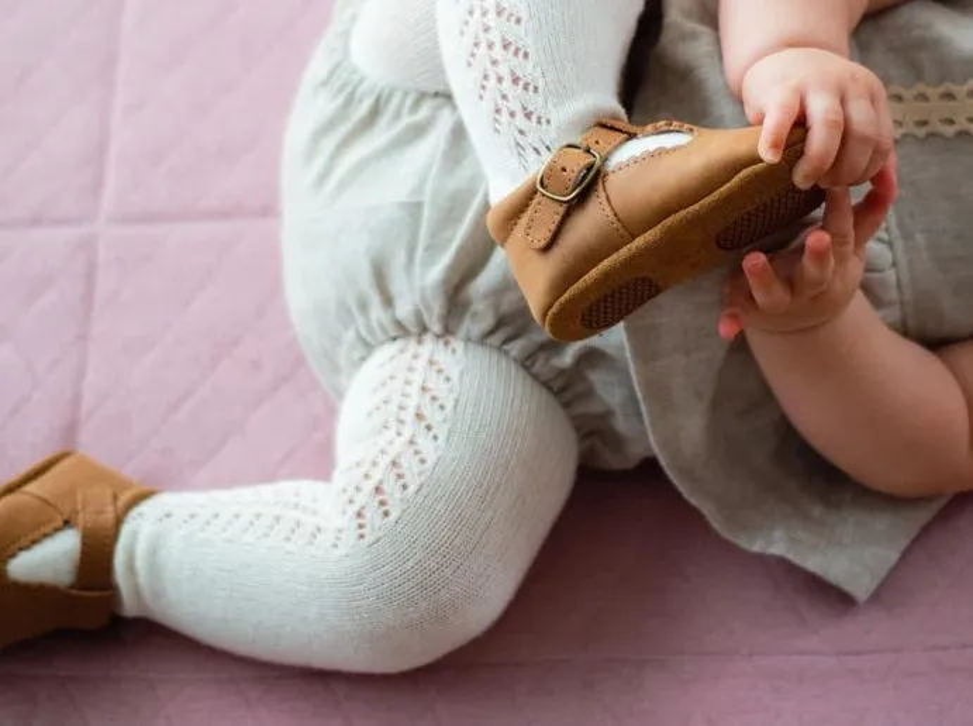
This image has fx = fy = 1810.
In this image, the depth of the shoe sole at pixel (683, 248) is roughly 24 inches.
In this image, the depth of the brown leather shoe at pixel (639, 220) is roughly 24 inches.
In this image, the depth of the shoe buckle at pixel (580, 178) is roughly 25 inches.
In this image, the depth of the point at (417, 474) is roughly 28 inches.
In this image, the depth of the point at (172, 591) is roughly 29 inches.
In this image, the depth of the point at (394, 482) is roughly 28 inches.
